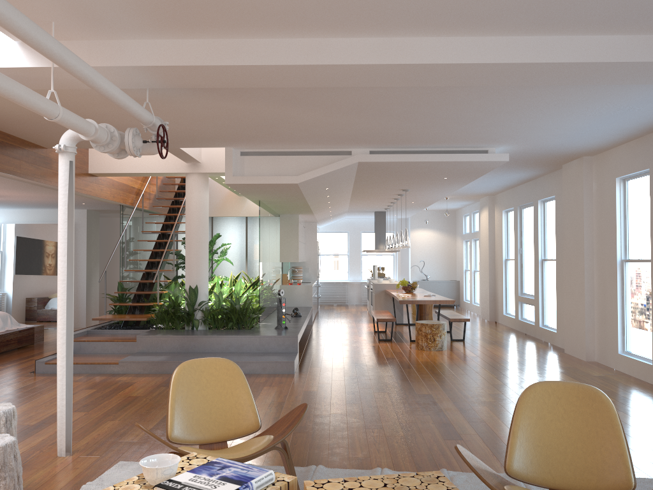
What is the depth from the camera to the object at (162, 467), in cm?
215.1
